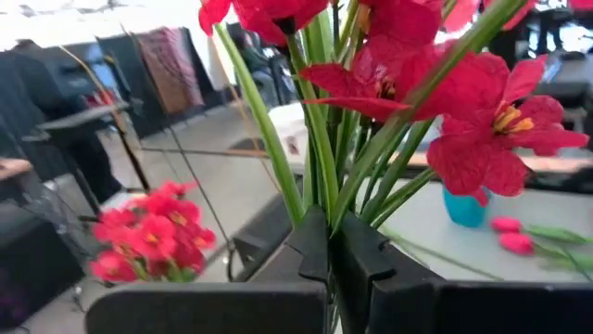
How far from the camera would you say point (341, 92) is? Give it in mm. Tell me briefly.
The estimated depth of point (341, 92) from the camera is 92 mm.

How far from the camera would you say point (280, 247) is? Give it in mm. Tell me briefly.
The estimated depth of point (280, 247) from the camera is 634 mm.

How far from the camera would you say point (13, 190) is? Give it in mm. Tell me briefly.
The estimated depth of point (13, 190) from the camera is 1960 mm.

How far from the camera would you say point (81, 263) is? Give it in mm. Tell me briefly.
The estimated depth of point (81, 263) from the camera is 2112 mm.

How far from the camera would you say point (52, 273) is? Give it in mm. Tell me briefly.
The estimated depth of point (52, 273) from the camera is 1920 mm.

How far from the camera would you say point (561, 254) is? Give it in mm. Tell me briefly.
The estimated depth of point (561, 254) from the camera is 474 mm.

